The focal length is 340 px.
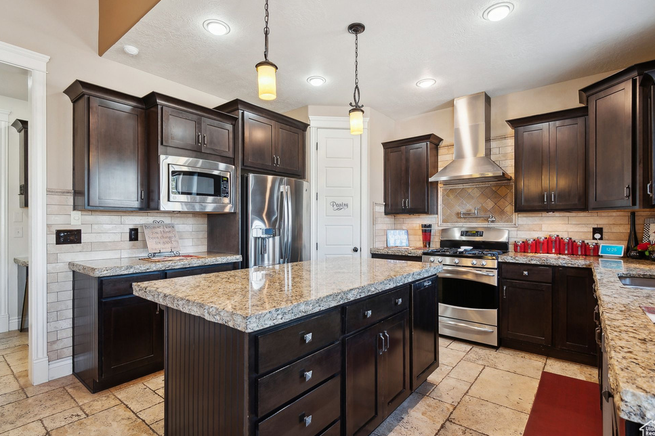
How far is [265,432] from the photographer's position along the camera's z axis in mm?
1216

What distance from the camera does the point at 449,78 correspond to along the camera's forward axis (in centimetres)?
357

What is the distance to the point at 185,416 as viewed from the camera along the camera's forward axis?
1490mm

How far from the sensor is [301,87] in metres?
3.78

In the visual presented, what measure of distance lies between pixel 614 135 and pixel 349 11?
8.03 feet

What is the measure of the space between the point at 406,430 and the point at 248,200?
240 centimetres

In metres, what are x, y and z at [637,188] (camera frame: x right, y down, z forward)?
(2.45, -0.23, 2.71)

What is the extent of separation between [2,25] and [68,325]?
2387mm

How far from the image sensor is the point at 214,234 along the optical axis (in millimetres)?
3696

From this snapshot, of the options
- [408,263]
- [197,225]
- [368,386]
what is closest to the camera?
[368,386]

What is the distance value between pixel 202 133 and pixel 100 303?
172cm

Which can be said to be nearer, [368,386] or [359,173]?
[368,386]

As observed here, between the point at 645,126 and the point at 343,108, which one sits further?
the point at 343,108

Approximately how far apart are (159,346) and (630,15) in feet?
14.3

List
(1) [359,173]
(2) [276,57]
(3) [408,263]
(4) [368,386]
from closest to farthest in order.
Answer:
(4) [368,386], (3) [408,263], (2) [276,57], (1) [359,173]

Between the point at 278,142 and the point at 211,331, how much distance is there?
2911mm

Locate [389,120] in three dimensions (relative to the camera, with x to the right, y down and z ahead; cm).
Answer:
(89, -140, 486)

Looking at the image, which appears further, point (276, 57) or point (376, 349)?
point (276, 57)

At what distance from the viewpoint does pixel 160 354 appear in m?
2.75

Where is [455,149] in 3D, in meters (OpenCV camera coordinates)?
(1.58, -0.85, 4.19)

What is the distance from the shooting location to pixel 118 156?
111 inches

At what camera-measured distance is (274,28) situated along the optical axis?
2633mm

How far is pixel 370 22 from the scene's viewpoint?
257 centimetres
